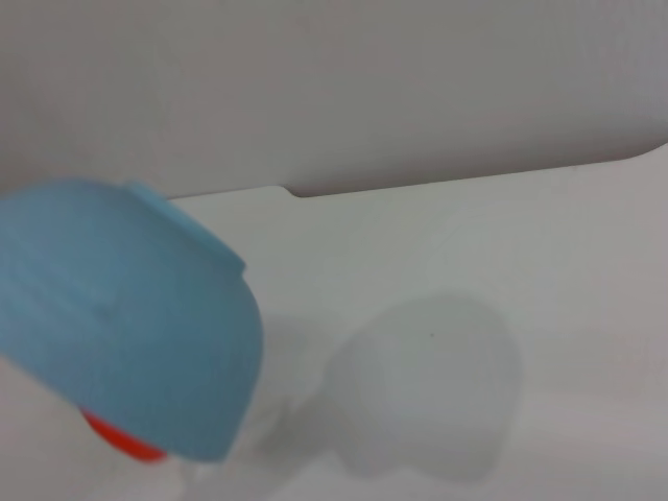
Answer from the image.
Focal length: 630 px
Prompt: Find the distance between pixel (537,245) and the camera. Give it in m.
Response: Depth: 0.412 m.

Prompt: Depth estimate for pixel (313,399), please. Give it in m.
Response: Its depth is about 0.430 m.

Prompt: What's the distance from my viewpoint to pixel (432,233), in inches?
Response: Its depth is about 18.5 in.

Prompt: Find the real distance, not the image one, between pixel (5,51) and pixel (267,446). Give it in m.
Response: 0.484 m

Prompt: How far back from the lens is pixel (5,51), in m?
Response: About 0.636 m from the camera.

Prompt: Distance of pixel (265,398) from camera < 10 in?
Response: No

